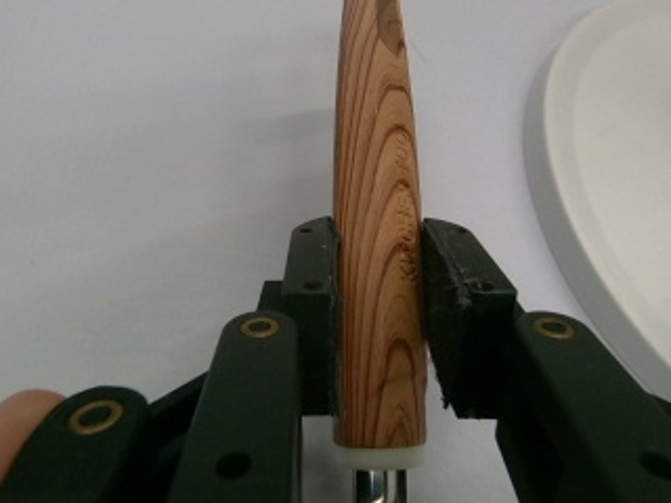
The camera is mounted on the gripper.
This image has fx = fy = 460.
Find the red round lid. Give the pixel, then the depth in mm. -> The camera can't see the red round lid from here.
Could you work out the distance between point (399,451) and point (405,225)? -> Estimated: 46 millimeters.
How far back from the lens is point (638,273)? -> Roughly 140 millimeters from the viewpoint.
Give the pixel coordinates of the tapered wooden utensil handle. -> (382,260)
